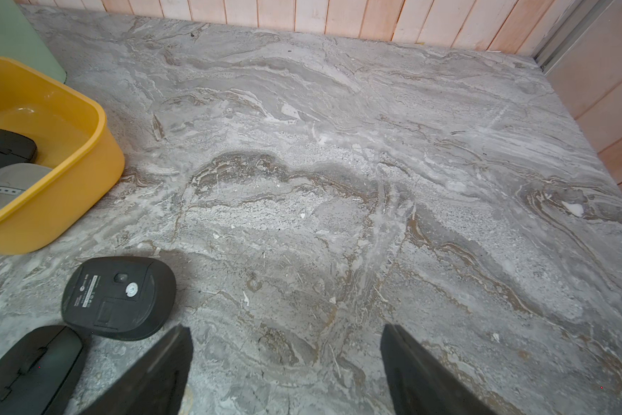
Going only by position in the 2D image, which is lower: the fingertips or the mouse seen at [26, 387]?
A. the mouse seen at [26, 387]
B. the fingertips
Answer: A
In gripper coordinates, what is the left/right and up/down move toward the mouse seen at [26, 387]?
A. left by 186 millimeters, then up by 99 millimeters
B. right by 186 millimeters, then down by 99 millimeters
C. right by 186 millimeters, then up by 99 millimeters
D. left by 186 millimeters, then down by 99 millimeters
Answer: D
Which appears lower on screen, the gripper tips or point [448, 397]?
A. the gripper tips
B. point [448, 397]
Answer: B
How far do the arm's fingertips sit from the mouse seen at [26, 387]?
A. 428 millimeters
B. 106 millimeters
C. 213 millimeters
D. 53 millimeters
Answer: C
